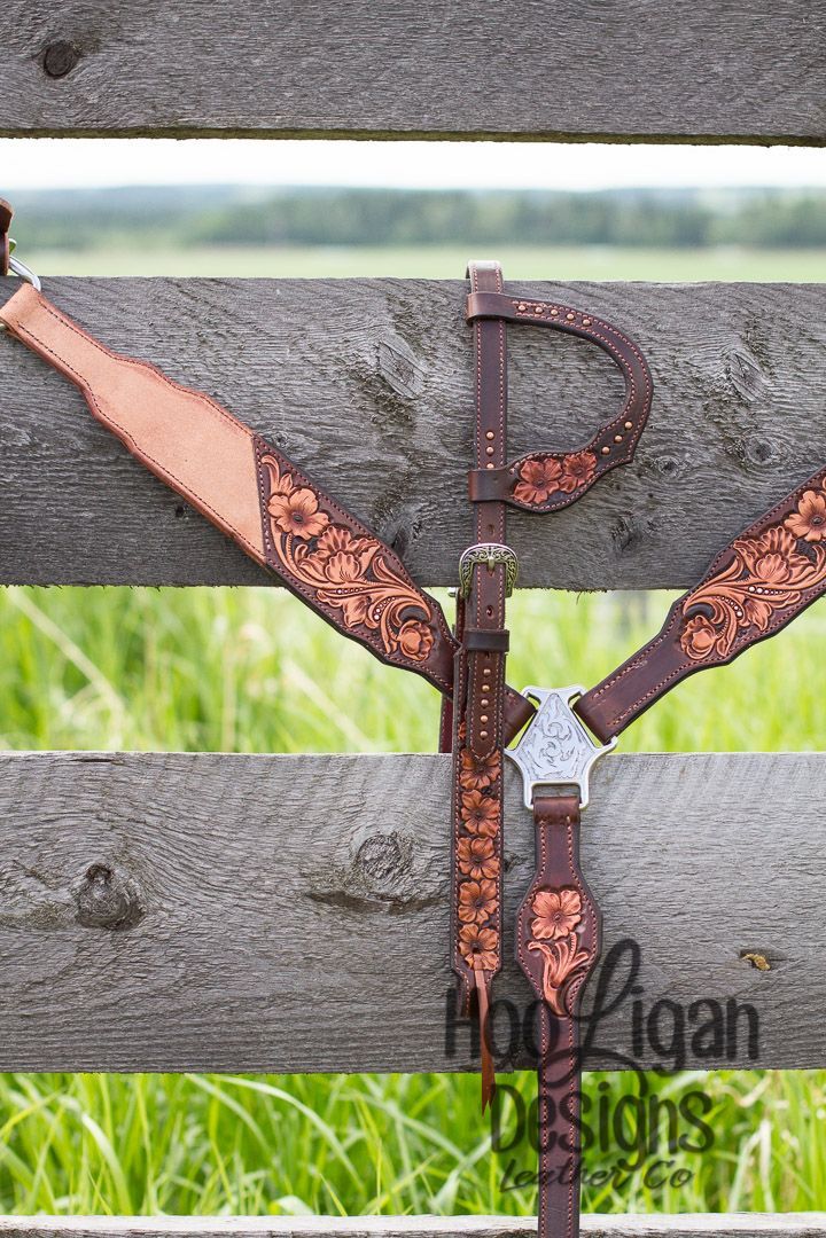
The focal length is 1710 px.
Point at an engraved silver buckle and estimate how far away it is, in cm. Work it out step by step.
Location: (556, 744)
Opposite edges: (554, 689), (558, 785)
Size in the image = √((558 − 554)² + (785 − 689)²) = 96 px
True size ≈ 5.6 cm
Depth = focal length × true size / size in the image = 1710 × 5.6 / 96 = 99.8 cm
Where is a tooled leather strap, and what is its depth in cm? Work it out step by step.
Location: (483, 696)
Opposite edges: (483, 1104), (489, 263)
Size in the image = √((489 − 483)² + (1104 − 263)²) = 841 px
True size ≈ 48.1 cm
Depth = focal length × true size / size in the image = 1710 × 48.1 / 841 = 97.8 cm
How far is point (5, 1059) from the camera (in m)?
0.987
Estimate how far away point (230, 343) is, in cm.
99.2
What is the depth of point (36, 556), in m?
0.985
